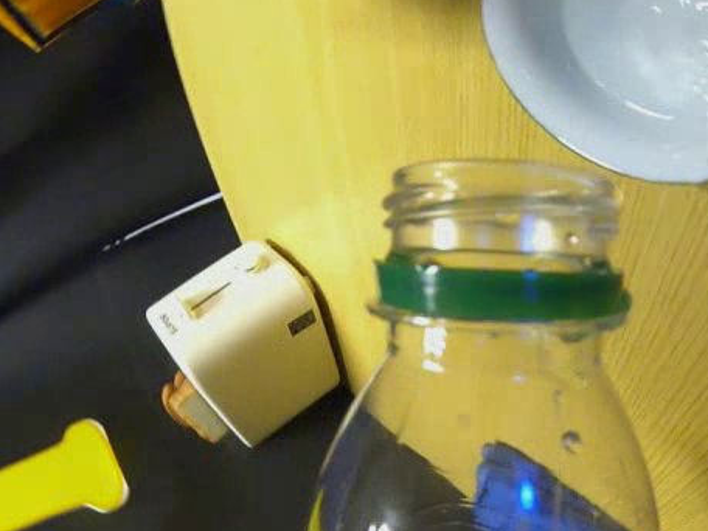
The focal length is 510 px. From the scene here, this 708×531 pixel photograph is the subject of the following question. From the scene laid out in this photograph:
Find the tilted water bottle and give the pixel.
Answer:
(483,502)

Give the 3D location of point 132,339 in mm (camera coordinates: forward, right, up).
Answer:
(669, -326, -100)

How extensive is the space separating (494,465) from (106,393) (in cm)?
63.6

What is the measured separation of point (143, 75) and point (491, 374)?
83.5cm

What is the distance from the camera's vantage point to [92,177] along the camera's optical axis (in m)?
0.646

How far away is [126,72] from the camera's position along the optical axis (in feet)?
2.248

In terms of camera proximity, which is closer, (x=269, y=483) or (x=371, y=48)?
(x=371, y=48)

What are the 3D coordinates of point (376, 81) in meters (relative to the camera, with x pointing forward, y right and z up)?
(0.241, 0.006, 0.108)

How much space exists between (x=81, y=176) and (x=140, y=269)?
216mm

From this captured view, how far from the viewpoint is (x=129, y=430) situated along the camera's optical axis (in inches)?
20.28

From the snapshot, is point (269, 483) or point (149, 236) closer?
point (269, 483)

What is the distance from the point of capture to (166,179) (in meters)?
0.720

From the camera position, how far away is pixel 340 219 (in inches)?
13.93

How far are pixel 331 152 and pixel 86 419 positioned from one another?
18.81 inches

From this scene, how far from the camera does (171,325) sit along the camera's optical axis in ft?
1.394

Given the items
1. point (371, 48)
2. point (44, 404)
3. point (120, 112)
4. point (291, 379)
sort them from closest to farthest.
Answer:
point (371, 48) → point (291, 379) → point (44, 404) → point (120, 112)

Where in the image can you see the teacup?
[660, 36]

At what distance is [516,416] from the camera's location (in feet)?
0.203

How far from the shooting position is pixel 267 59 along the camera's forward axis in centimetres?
32.1
